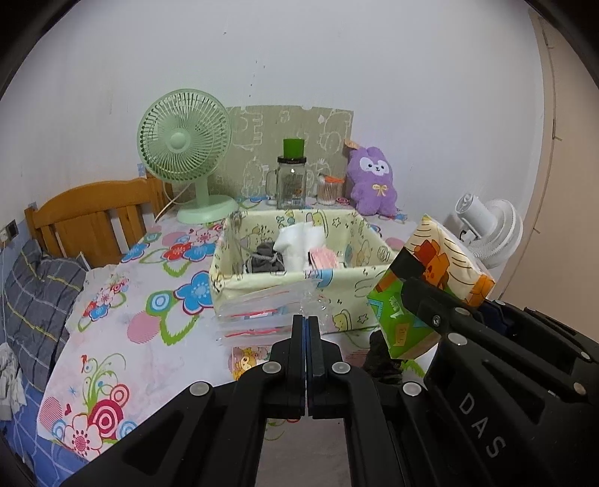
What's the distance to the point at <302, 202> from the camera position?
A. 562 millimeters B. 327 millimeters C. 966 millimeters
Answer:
A
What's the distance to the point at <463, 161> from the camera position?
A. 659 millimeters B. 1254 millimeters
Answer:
A
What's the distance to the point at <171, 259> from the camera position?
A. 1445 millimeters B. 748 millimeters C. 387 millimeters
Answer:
C
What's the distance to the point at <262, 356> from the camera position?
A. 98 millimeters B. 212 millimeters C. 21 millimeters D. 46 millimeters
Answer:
B
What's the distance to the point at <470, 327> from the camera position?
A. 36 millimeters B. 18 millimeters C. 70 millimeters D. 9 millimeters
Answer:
C
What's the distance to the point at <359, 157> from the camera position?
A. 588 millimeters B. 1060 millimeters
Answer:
A
